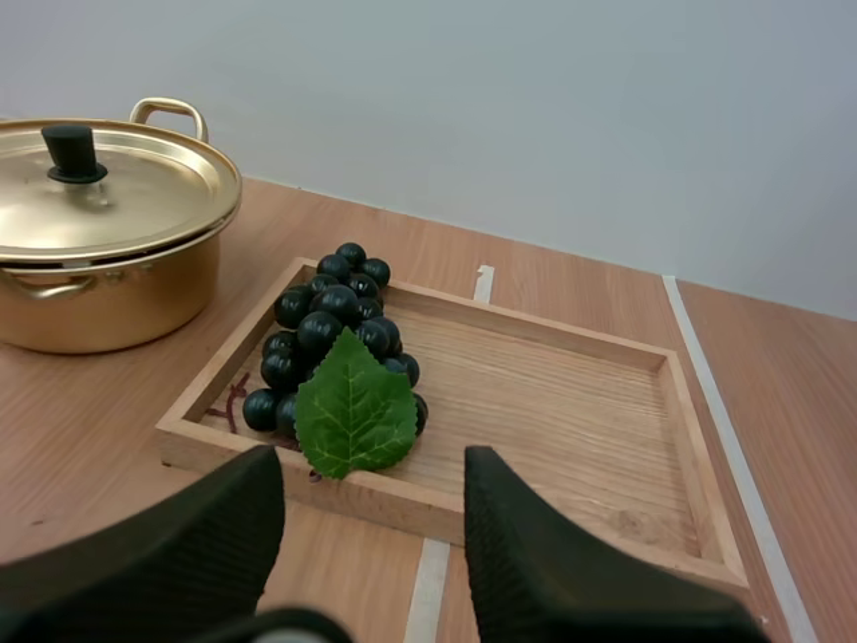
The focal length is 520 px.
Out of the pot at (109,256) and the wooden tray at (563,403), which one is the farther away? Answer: the wooden tray
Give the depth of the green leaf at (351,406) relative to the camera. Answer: about 22.1 cm
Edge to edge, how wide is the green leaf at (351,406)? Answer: about 5.4 cm
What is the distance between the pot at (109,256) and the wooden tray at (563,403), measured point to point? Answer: about 24.8 cm
